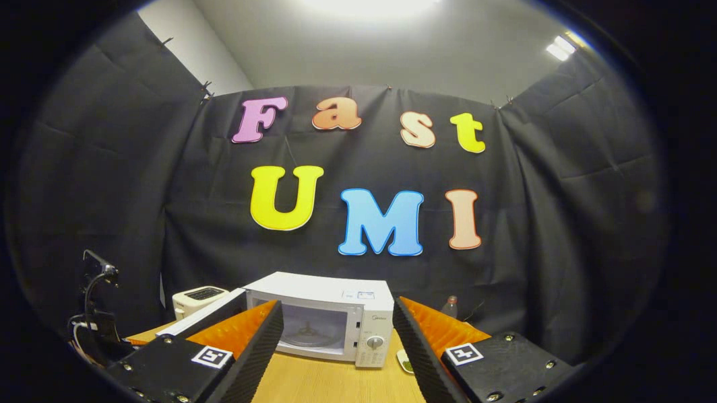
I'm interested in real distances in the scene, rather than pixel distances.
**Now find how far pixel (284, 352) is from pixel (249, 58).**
It's about 2938 mm.

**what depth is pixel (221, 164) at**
It's about 873 mm away.

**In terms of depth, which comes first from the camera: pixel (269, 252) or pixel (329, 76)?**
Pixel (269, 252) is nearer the lens.

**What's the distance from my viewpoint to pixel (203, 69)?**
Roughly 1417 mm from the viewpoint.

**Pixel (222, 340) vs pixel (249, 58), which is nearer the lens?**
That would be pixel (222, 340).

